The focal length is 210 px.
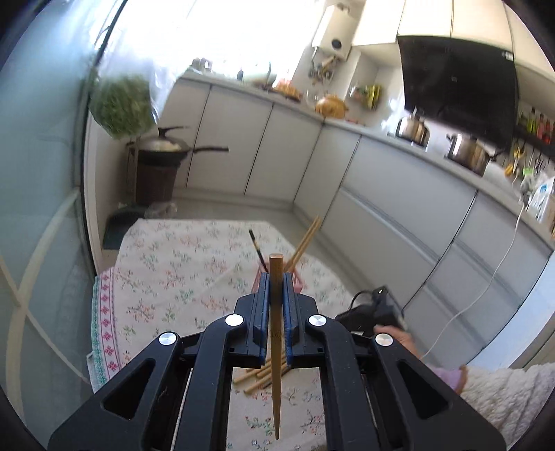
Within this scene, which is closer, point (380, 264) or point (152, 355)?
point (152, 355)

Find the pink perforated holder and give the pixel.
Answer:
(298, 279)

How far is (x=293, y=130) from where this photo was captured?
1.325 m

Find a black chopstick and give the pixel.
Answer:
[257,249]

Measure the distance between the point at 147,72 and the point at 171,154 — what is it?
73.2 centimetres

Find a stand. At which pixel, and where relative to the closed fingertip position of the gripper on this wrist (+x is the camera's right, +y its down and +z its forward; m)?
[155,184], offset (-0.592, -0.242, 0.769)

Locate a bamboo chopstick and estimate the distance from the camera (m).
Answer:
(276, 333), 0.115 m

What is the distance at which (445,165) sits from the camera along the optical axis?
64.9 cm

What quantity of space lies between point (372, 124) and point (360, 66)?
569 millimetres

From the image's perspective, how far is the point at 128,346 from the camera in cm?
24.3

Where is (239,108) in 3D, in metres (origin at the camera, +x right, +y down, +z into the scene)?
(-0.226, -0.701, 1.110)

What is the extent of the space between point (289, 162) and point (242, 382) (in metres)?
1.373

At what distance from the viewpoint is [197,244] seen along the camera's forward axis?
1.751 feet

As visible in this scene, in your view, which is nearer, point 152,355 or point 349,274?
point 152,355

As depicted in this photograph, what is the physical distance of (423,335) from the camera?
68.4 centimetres

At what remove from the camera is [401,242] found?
86.1 cm

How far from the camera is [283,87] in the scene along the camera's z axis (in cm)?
132.5

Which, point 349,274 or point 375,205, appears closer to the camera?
point 375,205

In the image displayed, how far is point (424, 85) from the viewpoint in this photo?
0.972m

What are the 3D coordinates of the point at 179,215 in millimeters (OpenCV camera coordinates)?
(-556, -64, 1119)

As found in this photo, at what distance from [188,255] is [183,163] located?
2.880 ft
